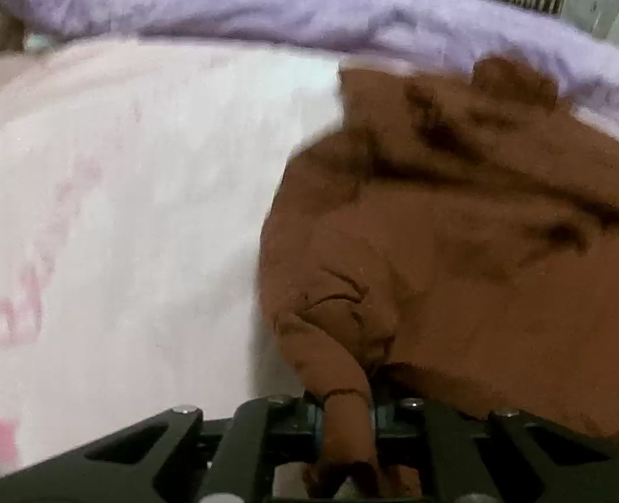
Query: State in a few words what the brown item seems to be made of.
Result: Soft woven fabric
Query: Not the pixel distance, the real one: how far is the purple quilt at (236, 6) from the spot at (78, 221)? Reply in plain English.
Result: I'd say 47.5 cm.
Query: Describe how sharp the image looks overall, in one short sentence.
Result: The image is soft and somewhat blurry.
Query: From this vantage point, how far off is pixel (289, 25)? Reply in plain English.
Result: Approximately 59.5 cm.
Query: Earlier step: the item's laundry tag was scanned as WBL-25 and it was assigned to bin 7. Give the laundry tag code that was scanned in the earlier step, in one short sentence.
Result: The scanned laundry tag code was WBL-25.
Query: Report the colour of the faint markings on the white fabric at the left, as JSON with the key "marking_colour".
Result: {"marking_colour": "pink"}
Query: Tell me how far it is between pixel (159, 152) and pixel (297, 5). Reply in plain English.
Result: Best guess: 41.8 cm.
